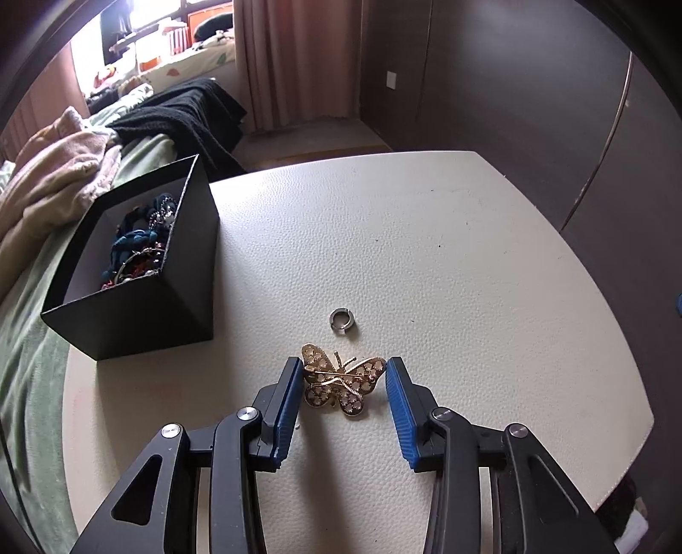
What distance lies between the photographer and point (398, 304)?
146 millimetres

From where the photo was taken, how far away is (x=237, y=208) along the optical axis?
0.644 ft

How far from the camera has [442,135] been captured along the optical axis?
0.751 metres

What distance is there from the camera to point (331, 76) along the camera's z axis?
106.6cm

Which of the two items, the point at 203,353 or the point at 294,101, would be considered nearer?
the point at 203,353

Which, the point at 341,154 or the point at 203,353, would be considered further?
the point at 341,154

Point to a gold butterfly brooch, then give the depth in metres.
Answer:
(339, 379), 0.116 metres

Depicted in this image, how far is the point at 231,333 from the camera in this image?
0.135 m

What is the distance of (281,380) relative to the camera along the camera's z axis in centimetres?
9.7

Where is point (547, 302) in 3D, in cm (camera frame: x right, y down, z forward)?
(14.4, 0.5, 14.4)

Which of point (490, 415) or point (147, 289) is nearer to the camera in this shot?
point (147, 289)

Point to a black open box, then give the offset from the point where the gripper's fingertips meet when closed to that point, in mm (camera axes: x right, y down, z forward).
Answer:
[131, 272], offset (-116, -48, -21)

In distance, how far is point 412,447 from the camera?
6.7 cm

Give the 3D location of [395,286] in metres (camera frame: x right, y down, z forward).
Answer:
(0.031, -0.006, 0.152)

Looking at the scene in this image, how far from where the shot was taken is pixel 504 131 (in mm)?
490

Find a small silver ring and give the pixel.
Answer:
(339, 318)

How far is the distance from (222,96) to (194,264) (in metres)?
1.084

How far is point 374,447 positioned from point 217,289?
0.416 feet

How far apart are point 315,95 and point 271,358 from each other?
155.8cm

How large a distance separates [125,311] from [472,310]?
18.7 cm

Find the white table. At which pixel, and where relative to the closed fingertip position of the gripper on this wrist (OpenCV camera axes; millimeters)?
(426, 255), offset (55, -62, 36)
